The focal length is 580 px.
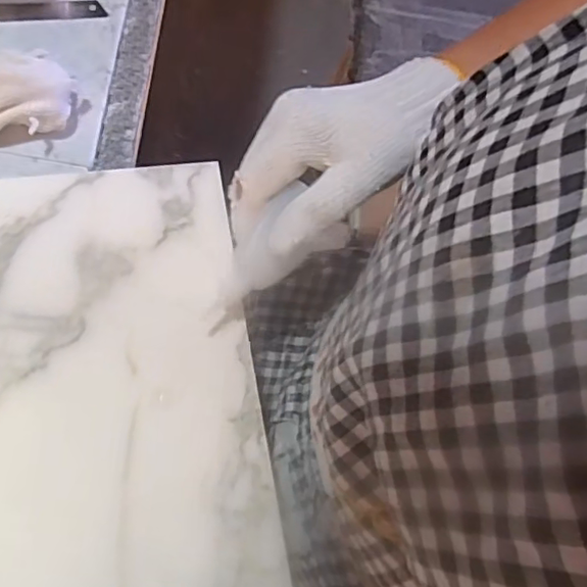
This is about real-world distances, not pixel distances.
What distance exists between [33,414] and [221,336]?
0.12 metres

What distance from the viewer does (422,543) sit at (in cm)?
20.3

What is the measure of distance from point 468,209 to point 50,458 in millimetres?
246

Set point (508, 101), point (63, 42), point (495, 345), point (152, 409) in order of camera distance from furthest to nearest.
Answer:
point (63, 42)
point (152, 409)
point (508, 101)
point (495, 345)

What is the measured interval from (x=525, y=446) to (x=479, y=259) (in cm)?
6.1

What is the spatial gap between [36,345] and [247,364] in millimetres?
130

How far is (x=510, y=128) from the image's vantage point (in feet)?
0.71

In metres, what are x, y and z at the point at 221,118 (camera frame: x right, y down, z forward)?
(-0.178, -0.389, 1.301)

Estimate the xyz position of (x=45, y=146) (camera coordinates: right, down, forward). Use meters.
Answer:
(-0.182, -0.107, 0.394)

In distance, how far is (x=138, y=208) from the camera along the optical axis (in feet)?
1.21

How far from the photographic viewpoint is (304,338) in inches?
17.69

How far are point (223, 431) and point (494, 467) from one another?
0.19 m

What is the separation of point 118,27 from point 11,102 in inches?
4.89

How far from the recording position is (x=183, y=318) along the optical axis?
35.9 centimetres

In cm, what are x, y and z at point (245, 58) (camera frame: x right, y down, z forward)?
(-12.9, -54.1, 136.2)

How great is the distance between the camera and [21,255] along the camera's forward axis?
1.109ft

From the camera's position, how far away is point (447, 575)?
0.19 m

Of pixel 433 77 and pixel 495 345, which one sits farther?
pixel 433 77

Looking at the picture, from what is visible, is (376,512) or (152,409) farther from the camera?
(152,409)

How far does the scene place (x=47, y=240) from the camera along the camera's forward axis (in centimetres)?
34.6

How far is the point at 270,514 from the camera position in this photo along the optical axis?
33.8 centimetres

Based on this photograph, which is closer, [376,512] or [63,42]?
[376,512]

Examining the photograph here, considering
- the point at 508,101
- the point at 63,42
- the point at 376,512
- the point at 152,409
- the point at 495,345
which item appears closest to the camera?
the point at 495,345
